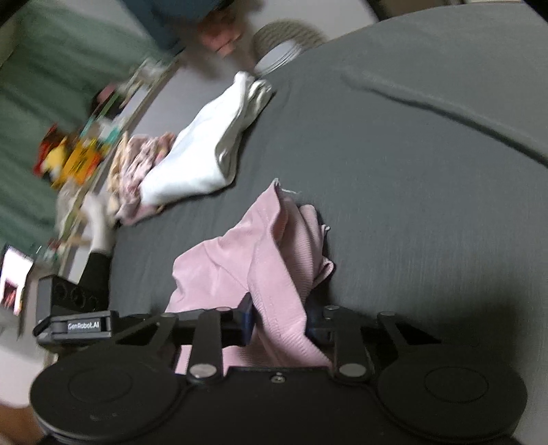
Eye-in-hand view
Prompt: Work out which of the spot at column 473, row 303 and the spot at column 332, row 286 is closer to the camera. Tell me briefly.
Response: The spot at column 473, row 303, it seems.

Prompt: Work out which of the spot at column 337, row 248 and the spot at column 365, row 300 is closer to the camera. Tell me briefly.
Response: The spot at column 365, row 300, it seems.

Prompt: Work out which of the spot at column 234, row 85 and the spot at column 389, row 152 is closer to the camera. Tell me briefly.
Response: The spot at column 389, row 152, it seems.

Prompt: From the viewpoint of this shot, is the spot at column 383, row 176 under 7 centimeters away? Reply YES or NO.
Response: NO

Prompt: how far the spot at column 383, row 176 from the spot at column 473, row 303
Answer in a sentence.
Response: It comes to 9.8 centimeters.

